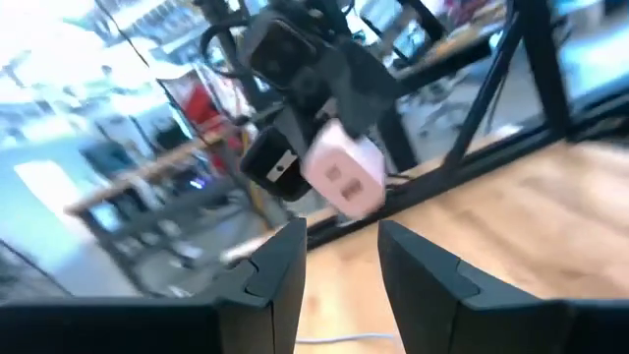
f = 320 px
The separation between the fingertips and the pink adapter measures 6.5 centimeters.
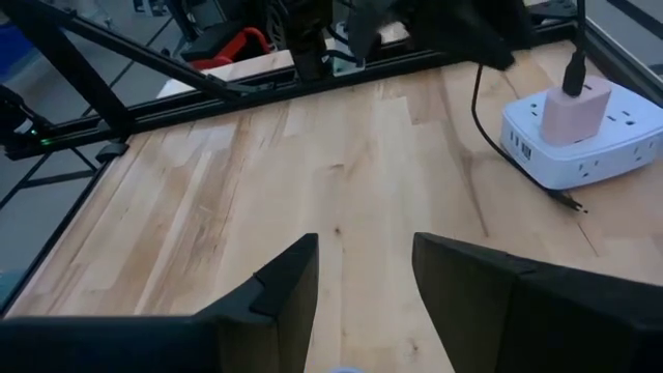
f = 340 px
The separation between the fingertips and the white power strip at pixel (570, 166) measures 26.7 centimeters.
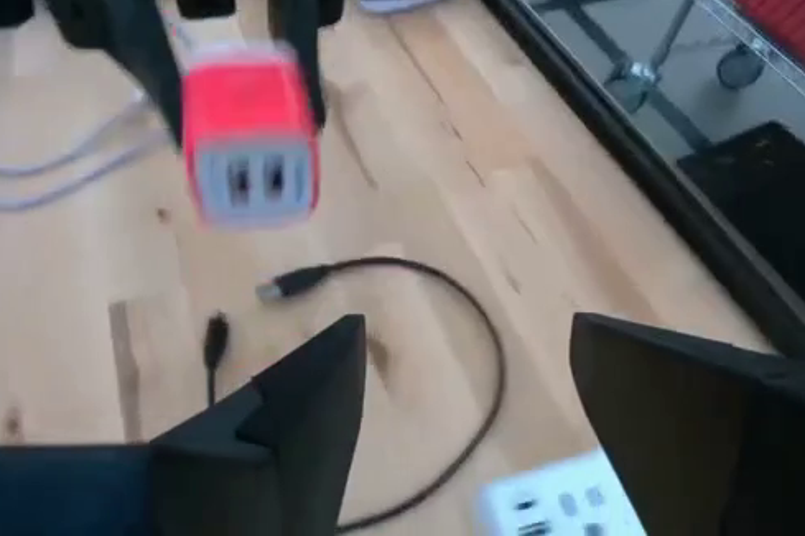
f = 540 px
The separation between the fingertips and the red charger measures 6.9 centimeters.
